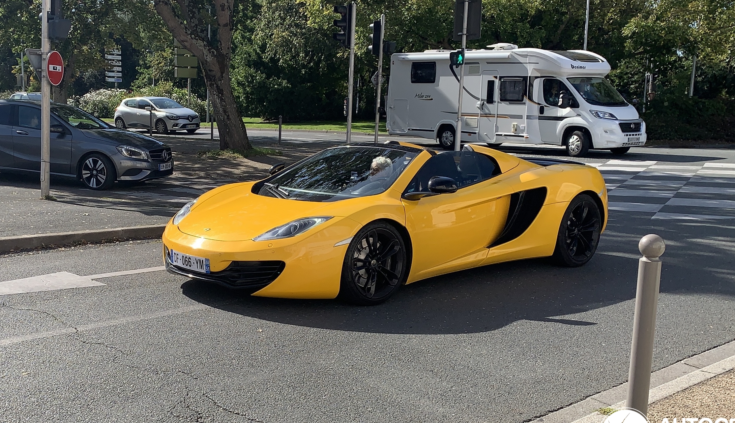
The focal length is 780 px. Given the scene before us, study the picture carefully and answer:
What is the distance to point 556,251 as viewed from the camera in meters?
7.73

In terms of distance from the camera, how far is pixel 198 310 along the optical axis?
593cm

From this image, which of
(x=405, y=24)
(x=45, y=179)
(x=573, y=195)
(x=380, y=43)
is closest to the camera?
(x=573, y=195)

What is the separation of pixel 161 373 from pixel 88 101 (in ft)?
141

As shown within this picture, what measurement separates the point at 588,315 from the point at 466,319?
1.05m

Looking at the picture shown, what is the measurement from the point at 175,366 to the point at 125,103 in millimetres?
29751

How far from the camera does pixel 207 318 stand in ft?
18.8

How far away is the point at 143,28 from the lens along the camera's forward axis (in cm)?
2735

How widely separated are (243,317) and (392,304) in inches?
48.8

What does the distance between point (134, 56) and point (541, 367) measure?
78.5 metres

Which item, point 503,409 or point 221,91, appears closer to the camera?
point 503,409

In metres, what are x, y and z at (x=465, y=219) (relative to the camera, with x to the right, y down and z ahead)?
(0.87, 0.07, 6.86)

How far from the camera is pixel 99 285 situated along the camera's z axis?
667cm

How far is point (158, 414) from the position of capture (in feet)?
13.2

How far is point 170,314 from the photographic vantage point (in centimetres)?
582

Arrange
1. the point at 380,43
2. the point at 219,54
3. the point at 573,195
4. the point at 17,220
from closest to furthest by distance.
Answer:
the point at 573,195 < the point at 17,220 < the point at 380,43 < the point at 219,54

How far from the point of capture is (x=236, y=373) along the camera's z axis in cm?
465

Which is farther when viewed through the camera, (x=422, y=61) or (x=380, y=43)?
(x=422, y=61)

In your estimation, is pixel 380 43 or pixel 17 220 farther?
pixel 380 43

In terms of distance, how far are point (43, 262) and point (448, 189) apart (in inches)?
158

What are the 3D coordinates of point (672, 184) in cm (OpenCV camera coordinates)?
(613, -55, 1560)

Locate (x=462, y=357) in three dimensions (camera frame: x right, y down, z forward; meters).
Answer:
(0.62, 0.96, 5.09)

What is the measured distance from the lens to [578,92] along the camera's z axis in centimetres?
2211
